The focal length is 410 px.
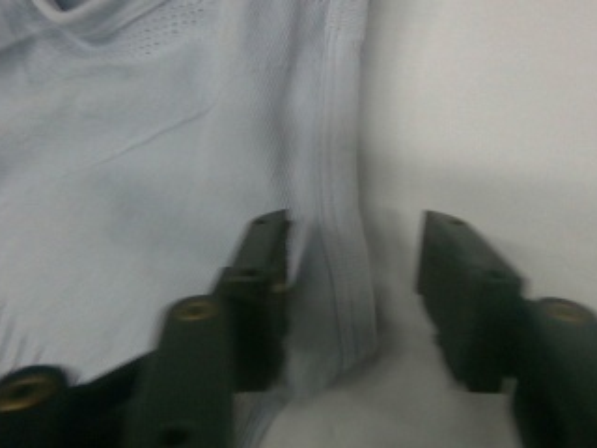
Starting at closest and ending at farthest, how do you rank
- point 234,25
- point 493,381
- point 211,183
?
point 493,381
point 211,183
point 234,25

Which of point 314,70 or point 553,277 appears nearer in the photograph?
point 553,277

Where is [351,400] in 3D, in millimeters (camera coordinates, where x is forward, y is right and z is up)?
(94, 12, -41)

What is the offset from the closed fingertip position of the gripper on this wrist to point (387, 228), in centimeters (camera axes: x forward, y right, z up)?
(1.6, 1.5, 0.5)

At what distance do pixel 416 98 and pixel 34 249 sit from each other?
0.156 meters

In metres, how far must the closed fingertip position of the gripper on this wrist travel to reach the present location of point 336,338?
0.026

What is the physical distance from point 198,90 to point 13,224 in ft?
0.304

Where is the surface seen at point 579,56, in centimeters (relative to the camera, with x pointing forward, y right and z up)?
(14.4, 10.4, 6.2)

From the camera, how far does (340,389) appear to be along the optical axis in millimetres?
94

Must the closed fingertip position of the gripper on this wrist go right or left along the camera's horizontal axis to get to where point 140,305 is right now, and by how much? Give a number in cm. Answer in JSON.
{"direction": "left", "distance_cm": 6.1}

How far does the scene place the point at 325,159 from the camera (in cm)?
12.5

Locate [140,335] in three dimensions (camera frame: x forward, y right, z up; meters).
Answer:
(0.119, -0.045, -0.032)

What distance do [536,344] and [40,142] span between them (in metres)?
0.190

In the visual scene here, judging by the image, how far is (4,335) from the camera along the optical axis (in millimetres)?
141

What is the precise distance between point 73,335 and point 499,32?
0.187m

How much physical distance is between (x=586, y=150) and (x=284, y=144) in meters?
0.101

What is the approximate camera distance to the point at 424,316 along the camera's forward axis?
104 millimetres

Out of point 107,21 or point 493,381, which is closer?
point 493,381

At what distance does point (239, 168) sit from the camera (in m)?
0.136

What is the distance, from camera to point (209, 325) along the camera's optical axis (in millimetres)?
66

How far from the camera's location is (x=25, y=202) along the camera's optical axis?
0.169 meters

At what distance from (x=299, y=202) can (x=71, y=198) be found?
0.099 metres

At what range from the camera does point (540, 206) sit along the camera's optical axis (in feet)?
0.415

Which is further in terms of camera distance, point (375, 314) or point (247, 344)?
point (375, 314)

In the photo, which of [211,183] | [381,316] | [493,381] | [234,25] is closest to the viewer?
[493,381]

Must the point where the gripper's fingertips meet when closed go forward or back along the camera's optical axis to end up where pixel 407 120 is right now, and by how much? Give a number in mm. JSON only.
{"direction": "forward", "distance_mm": 37}

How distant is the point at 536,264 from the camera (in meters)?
0.120
